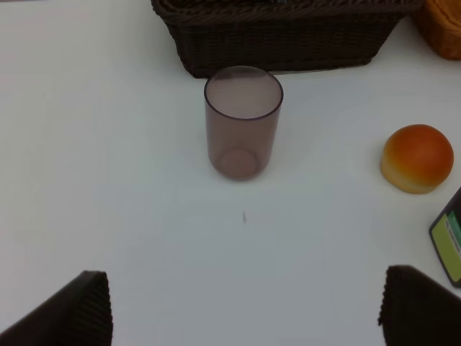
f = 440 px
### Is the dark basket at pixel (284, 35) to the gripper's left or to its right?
From what I can see, right.

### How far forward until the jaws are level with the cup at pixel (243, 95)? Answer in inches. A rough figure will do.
12 in more.

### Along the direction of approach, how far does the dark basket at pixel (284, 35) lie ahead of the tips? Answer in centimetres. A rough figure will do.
40 cm more.

